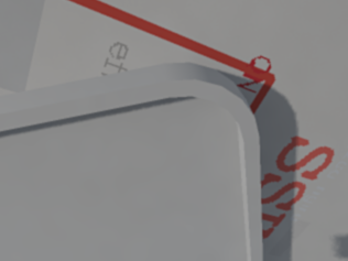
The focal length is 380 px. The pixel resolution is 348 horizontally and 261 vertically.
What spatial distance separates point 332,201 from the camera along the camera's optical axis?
154mm

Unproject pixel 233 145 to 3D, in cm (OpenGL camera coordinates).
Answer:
(2.1, -0.5, -12.9)

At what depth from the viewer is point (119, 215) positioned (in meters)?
0.141

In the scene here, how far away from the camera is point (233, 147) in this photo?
0.129 meters

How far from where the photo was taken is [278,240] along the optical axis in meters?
0.165

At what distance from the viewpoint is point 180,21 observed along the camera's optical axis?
4.22 inches

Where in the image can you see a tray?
(69,216)

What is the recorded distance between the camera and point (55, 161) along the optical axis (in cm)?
12.5

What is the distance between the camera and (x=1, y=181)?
12.7 cm

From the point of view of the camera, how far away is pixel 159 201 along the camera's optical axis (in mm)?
139
